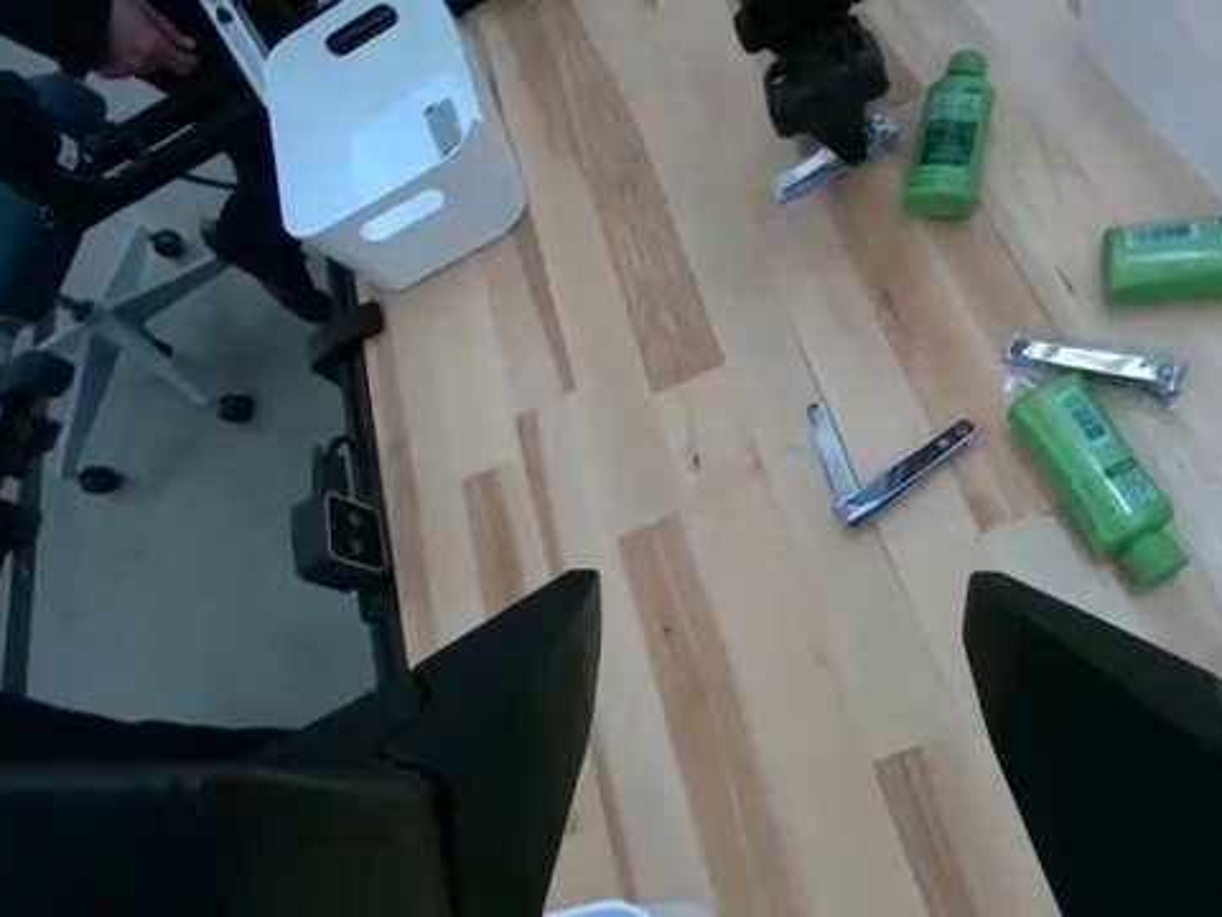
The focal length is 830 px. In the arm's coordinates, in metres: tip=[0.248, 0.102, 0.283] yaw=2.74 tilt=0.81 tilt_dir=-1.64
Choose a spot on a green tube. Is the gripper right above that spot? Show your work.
Green tube: at (1121, 510)
Spot straight below the gripper: (949, 750)
Error right in the picture: about 0.083 m
Error up in the picture: about 0.095 m
Picture right, in the arm's axes = (cos(yaw), sin(yaw)) = (cos(2.74), sin(2.74)) = (-0.920, 0.391)
Picture up, in the arm's axes = (-sin(yaw), cos(yaw)) = (-0.391, -0.920)
Move = error right * picture right + error up * picture up = 0.083 * (-0.920, 0.391) + 0.095 * (-0.391, -0.920) = (-0.114, -0.055) m
Goal = tip + move = (0.248, 0.102) + (-0.114, -0.055) = (0.134, 0.047) m
Length of the move = sqrt((-0.114)^2 + (-0.055)^2) = 0.127 m
Lined up (within 0.02 m)? 0.127 >= 0.02, so no
